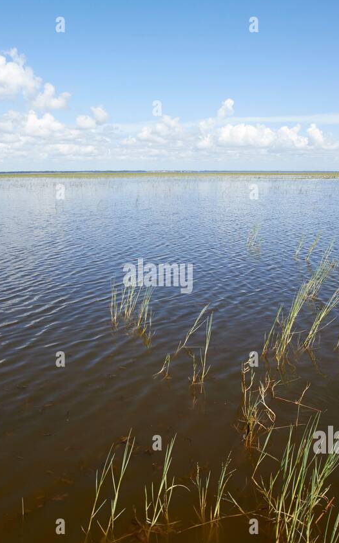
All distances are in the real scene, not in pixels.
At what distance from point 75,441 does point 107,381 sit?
2.10 m

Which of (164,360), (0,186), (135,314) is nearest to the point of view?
(164,360)

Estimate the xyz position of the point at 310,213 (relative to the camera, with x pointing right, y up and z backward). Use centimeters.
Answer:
(1439, 573, -3915)

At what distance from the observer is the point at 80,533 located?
4934 mm

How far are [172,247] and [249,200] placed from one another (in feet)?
109

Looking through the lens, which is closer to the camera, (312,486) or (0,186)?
(312,486)

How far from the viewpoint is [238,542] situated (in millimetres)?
4902

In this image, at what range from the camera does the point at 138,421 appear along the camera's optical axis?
24.0 ft

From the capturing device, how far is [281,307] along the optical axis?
13171 mm

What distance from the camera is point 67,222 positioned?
32434 mm

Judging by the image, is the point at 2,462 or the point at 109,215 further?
the point at 109,215

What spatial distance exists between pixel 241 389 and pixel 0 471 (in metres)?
5.30

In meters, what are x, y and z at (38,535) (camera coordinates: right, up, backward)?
(-1.84, -3.73, -4.86)

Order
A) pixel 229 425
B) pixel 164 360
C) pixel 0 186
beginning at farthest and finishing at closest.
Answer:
pixel 0 186, pixel 164 360, pixel 229 425

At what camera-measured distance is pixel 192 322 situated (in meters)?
12.2

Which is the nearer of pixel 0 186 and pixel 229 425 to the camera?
pixel 229 425

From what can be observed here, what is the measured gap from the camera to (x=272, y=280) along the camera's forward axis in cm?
1660

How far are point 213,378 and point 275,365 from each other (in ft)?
5.99

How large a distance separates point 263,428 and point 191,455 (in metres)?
1.62

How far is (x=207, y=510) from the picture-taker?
17.9 feet

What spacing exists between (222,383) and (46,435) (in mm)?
4150

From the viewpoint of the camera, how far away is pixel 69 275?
16.9 meters

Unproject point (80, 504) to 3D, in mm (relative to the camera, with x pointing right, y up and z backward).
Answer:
(-1375, -3589, -5365)
